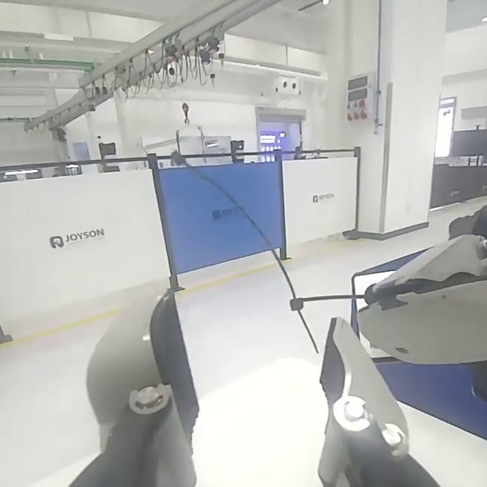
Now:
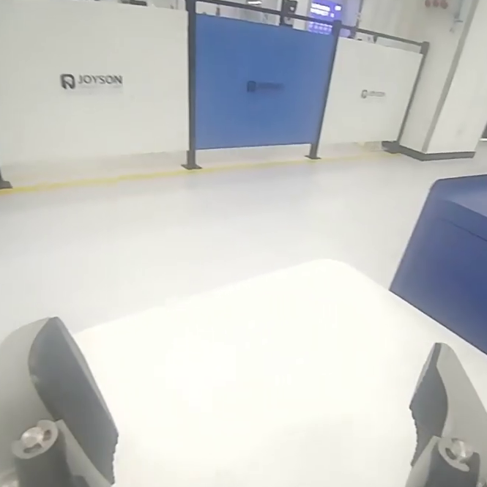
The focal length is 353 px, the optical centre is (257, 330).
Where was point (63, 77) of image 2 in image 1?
[52, 239]
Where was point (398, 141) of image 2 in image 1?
[356, 229]
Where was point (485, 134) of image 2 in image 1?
[432, 204]
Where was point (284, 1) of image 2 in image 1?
[232, 142]
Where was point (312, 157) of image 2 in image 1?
[283, 259]
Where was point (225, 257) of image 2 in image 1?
[215, 366]
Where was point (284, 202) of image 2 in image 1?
[263, 303]
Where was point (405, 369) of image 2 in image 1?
hidden
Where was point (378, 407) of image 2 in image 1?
out of view
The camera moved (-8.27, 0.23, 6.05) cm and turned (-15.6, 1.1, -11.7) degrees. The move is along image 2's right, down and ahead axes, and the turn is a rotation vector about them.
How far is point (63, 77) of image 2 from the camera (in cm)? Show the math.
Match in image 1: (52, 239)
Lens distortion: too large to triangulate
Estimated depth ≈ 220.1 cm
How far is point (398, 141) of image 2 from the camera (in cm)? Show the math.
Match in image 1: (356, 229)
Lens distortion: small
Without the rotation = (356, 229) rotated by (15.6, -1.1, 11.7) degrees = (391, 141)
Disparity in x = 391 - 398 = -7 px, too small to triangulate
Estimated depth ≈ 411.3 cm
